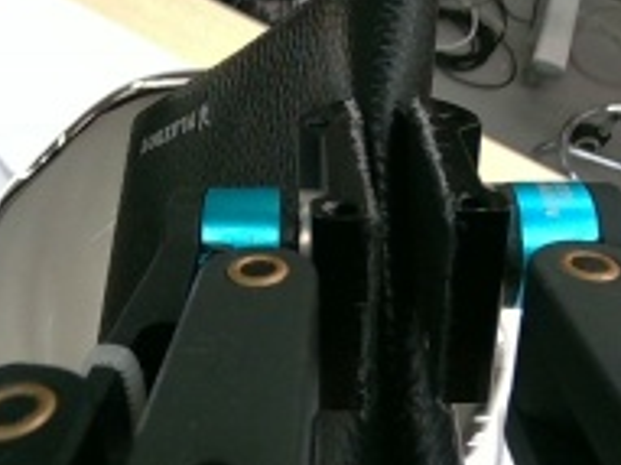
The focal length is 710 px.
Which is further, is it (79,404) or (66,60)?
(66,60)

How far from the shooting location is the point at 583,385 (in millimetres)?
64

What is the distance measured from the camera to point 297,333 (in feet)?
0.218

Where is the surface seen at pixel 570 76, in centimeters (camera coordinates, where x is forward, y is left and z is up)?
(145.2, -54.4, 32.7)

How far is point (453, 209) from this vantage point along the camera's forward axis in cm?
8.6

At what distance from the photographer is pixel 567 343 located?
0.067 metres

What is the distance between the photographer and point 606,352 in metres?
0.062

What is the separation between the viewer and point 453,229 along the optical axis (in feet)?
0.279

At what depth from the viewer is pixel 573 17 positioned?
58.51 inches

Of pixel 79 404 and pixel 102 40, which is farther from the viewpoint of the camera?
pixel 102 40

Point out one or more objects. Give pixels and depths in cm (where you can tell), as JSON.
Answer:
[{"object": "wallet", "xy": [352, 86]}, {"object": "bowl", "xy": [37, 252], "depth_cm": 18.4}]

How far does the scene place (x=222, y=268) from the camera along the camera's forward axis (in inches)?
3.01

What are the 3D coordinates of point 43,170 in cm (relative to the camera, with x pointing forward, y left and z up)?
(18.4, 6.9, 1.6)

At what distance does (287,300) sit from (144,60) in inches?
11.75

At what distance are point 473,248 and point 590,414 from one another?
0.090 feet

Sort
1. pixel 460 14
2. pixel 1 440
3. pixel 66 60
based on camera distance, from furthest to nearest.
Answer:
pixel 460 14 → pixel 66 60 → pixel 1 440
